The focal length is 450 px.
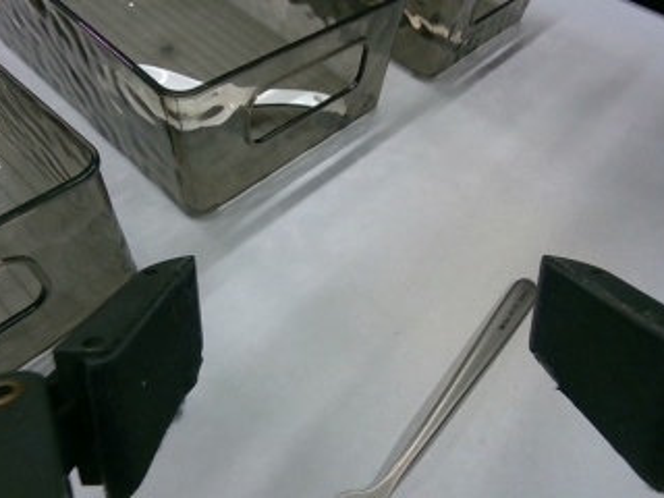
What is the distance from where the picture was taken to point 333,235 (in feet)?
0.770

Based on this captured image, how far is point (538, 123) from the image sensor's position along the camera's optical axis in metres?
0.312

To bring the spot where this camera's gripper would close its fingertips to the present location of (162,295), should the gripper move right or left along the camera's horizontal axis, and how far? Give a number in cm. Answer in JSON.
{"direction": "left", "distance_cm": 3.9}

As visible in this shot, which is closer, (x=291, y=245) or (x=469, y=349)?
(x=469, y=349)

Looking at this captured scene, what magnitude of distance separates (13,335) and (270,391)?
9.7 centimetres

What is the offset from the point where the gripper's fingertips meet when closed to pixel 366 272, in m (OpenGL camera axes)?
(0.007, -0.004, -0.111)

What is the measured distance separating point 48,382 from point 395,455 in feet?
0.475

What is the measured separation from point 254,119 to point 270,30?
0.444 feet

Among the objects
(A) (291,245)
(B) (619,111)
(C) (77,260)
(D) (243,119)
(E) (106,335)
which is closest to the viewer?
(E) (106,335)

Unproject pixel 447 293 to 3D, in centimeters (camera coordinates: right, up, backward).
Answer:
(5.7, -2.2, -22.4)

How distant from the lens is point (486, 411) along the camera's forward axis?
19.2cm

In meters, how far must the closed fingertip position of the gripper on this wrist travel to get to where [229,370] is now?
0.101

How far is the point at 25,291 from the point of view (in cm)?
19.2

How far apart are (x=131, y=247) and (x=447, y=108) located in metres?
0.220

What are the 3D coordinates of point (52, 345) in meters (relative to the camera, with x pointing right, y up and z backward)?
(-0.114, -0.039, -0.182)

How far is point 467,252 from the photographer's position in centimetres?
24.0

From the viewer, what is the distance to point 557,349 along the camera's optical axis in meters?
0.088

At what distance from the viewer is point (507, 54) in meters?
0.358

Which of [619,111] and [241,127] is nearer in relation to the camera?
[241,127]

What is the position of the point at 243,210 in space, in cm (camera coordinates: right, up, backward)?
(-4.6, 2.0, -23.7)

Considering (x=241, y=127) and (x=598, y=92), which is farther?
(x=598, y=92)

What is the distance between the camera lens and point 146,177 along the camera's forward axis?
0.790ft

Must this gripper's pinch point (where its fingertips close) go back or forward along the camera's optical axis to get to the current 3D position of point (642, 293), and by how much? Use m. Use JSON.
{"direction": "back", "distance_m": 0.036}

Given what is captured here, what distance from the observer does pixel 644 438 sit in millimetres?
70

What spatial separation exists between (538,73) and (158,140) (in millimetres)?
294

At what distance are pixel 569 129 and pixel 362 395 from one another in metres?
0.244

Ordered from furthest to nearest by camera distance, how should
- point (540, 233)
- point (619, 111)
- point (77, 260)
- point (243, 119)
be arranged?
1. point (619, 111)
2. point (540, 233)
3. point (243, 119)
4. point (77, 260)
